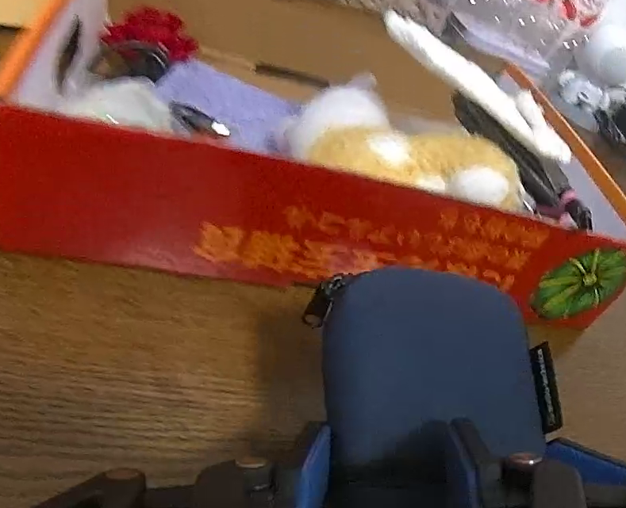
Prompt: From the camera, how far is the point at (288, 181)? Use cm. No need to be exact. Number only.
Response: 22

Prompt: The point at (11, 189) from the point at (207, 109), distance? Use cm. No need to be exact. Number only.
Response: 15

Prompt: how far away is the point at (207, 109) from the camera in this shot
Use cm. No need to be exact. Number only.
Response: 34

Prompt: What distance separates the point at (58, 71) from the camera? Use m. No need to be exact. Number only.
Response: 0.26

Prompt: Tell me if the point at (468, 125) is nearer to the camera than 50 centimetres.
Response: Yep

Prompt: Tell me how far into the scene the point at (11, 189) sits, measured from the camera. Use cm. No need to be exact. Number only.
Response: 20

